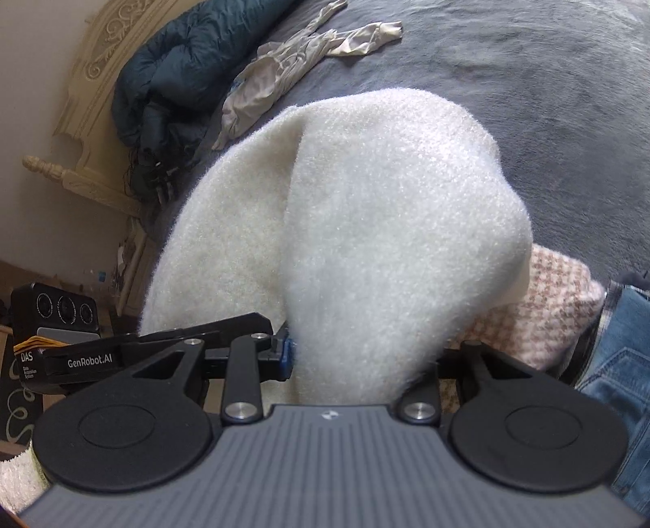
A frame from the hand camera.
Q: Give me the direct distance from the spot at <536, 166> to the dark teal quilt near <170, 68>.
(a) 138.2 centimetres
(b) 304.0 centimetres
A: (a) 138.2 centimetres
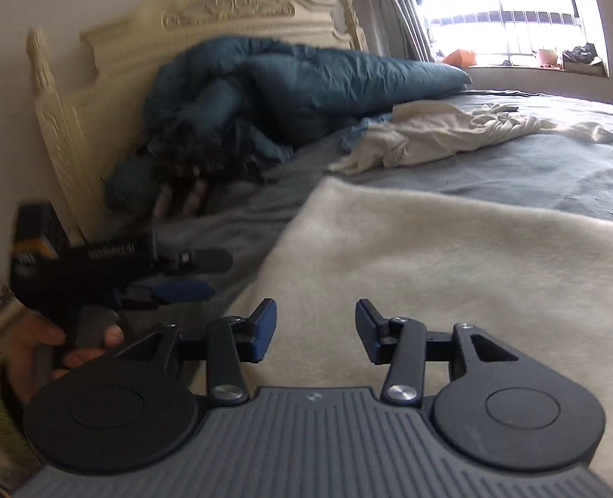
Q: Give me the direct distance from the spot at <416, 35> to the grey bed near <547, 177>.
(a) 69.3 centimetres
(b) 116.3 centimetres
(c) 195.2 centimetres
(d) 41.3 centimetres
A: (c) 195.2 centimetres
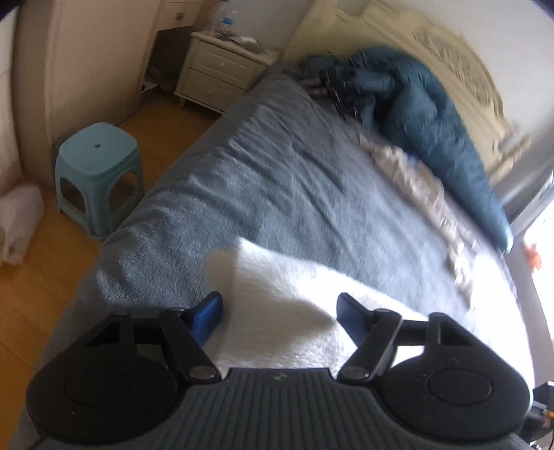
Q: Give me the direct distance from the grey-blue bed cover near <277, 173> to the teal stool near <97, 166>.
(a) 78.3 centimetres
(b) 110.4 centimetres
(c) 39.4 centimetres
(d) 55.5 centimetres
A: (d) 55.5 centimetres
